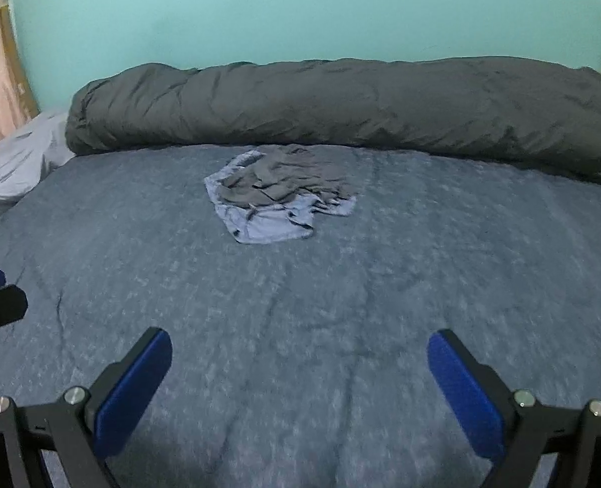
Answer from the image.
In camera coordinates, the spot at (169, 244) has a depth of 49.3 cm.
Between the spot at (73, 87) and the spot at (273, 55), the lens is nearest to the spot at (273, 55).
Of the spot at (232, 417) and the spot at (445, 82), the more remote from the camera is the spot at (445, 82).
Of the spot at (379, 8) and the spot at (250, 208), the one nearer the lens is the spot at (250, 208).
